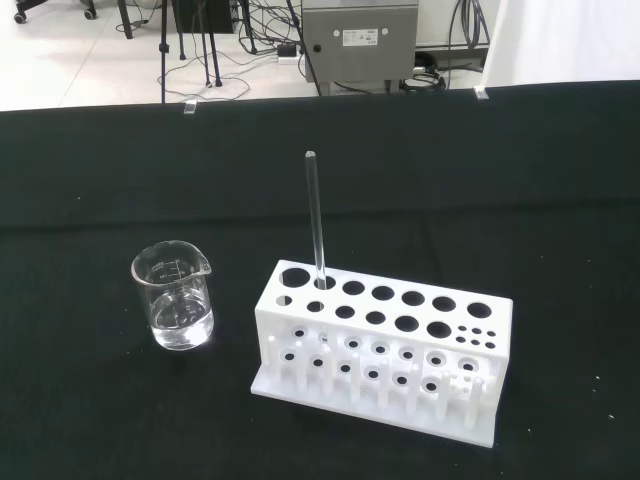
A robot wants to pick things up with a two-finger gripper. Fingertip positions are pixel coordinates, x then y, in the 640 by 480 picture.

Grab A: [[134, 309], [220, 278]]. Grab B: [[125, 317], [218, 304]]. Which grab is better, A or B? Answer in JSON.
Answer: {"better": "A", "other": "slips"}

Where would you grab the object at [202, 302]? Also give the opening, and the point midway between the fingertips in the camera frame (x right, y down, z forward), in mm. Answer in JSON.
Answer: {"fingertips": [[129, 295], [218, 272]], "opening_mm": 90, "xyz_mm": [-150, 43, 618]}

